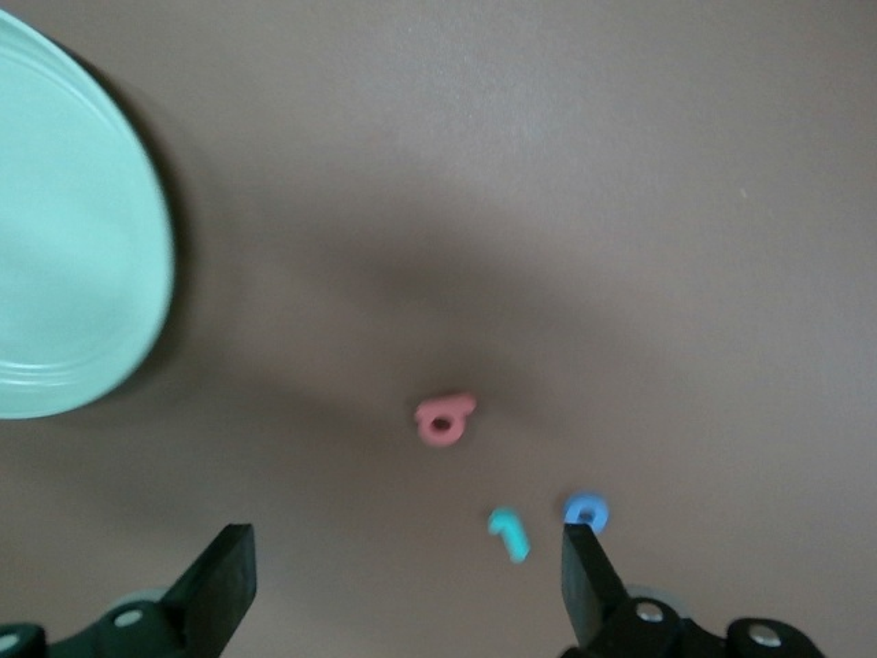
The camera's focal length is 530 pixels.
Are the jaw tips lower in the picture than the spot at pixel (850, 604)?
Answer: no
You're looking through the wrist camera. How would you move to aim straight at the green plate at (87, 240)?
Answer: left by 17.1 cm / up by 10.1 cm
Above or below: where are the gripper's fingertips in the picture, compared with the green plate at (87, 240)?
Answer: below
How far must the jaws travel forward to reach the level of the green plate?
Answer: 11.3 cm
